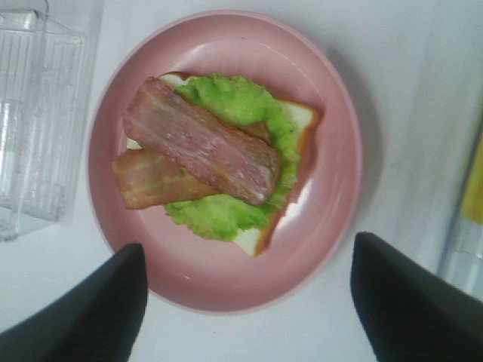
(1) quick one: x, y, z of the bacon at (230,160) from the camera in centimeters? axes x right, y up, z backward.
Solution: (-0.7, 0.4, -24.7)
